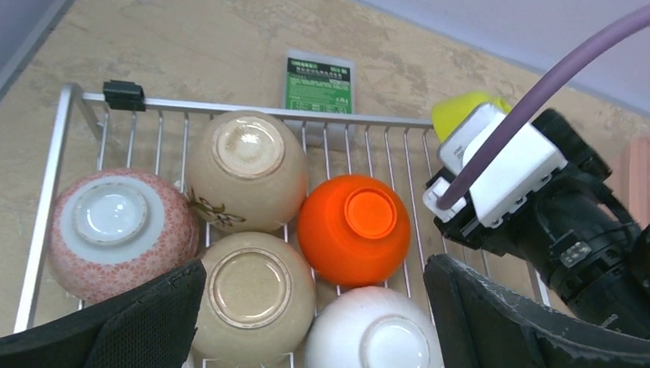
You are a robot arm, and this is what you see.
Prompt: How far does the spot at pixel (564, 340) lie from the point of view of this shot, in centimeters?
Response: 6.6 centimetres.

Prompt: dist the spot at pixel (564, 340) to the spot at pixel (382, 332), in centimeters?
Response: 23.3 centimetres.

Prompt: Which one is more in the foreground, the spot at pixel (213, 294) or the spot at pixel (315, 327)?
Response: The spot at pixel (213, 294).

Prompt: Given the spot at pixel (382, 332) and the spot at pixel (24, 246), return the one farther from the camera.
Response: The spot at pixel (24, 246).

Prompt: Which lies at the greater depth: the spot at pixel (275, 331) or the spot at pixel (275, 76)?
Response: The spot at pixel (275, 76).

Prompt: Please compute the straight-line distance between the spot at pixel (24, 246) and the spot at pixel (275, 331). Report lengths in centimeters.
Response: 25.0 centimetres.

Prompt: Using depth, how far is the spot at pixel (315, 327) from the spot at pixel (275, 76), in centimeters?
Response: 31.1 centimetres.

